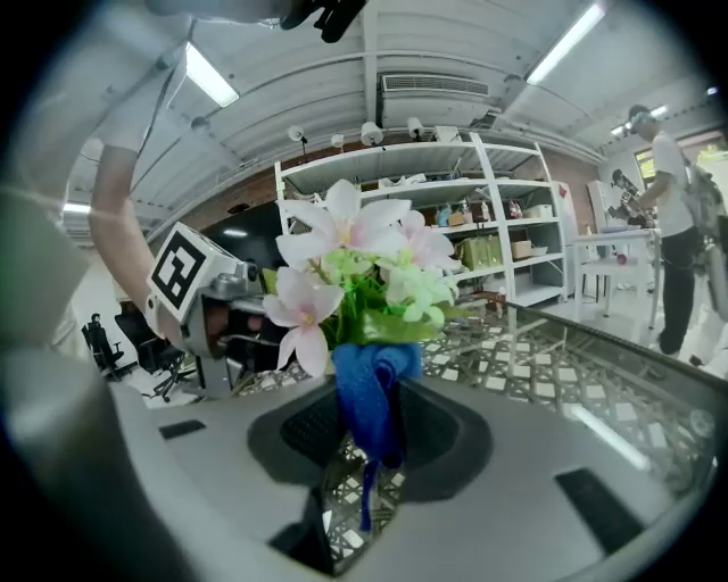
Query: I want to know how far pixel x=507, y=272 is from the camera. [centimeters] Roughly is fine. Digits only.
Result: 139
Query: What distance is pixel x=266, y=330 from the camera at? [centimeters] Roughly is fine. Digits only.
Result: 14
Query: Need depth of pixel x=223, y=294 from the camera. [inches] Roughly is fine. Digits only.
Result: 5
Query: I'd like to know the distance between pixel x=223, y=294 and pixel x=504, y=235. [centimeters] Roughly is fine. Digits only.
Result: 192
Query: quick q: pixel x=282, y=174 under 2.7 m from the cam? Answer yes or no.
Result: yes
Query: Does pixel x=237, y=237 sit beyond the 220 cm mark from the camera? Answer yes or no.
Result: no
